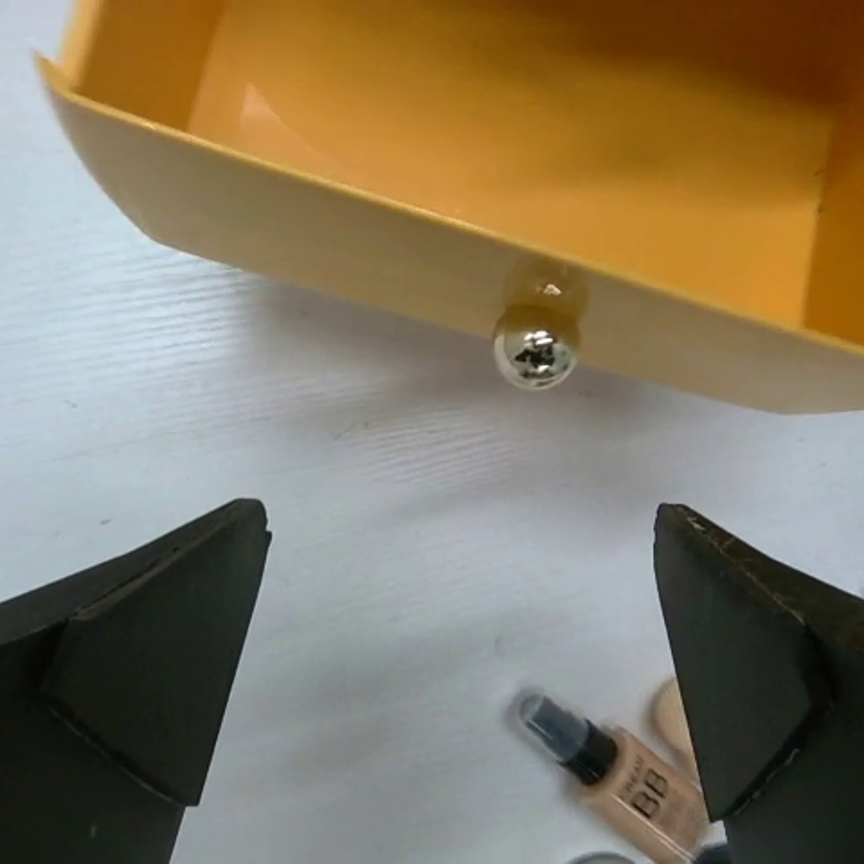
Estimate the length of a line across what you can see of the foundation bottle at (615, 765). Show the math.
Real size ≈ 3.4 cm
Edges: (585, 803), (637, 740)
Size in pixels = √((637 − 585)² + (803 − 740)²) = 82 px
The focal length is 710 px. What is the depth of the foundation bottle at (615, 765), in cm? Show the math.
Distance from the camera = focal length × real size ÷ size in pixels = 710 × 3.4 ÷ 82 = 29.4 cm
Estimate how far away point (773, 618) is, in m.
0.087
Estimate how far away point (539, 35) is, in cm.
22.6
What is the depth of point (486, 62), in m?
0.228
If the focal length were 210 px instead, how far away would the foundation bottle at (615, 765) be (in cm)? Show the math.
Distance from the camera = focal length × real size ÷ size in pixels = 210 × 3.4 ÷ 82 = 8.7 cm
